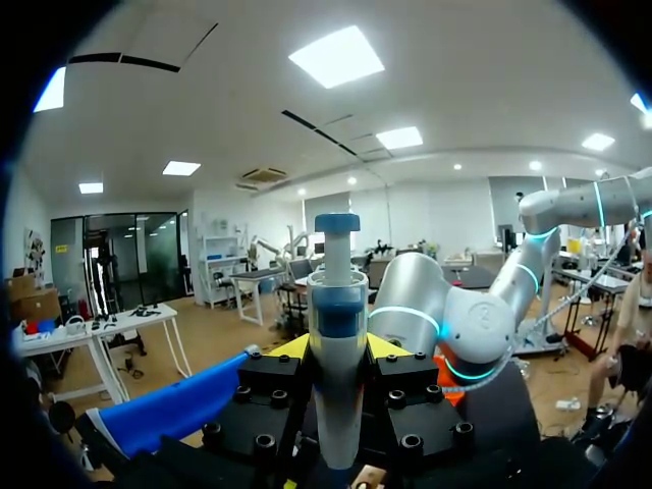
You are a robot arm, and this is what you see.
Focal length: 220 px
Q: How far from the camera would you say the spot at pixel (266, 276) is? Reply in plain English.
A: Seen from the camera, the spot at pixel (266, 276) lies at a depth of 3.13m.
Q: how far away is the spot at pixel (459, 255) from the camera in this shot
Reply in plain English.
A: The spot at pixel (459, 255) appears at a camera distance of 3.43m.
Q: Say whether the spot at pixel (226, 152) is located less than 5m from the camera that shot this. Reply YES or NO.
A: YES.
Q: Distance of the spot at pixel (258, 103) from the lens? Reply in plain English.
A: The spot at pixel (258, 103) appears at a camera distance of 1.68m.
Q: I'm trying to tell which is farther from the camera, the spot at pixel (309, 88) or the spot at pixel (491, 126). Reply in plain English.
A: Between the spot at pixel (309, 88) and the spot at pixel (491, 126), the greater distance from the camera belongs to the spot at pixel (491, 126).
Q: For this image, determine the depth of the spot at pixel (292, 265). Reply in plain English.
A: Measured from the camera, the spot at pixel (292, 265) is 2.34m away.
